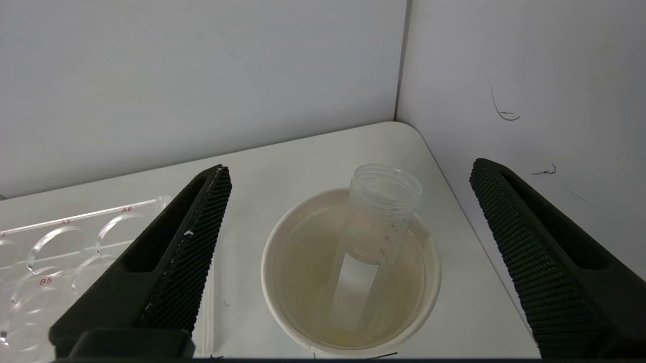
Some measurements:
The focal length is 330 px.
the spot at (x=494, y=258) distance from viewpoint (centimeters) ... 22.5
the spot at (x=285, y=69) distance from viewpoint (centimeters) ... 27.5
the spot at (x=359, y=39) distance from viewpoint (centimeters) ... 26.7
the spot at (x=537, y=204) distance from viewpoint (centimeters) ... 9.7
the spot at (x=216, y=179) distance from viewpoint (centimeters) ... 11.5
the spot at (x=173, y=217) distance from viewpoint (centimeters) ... 9.7
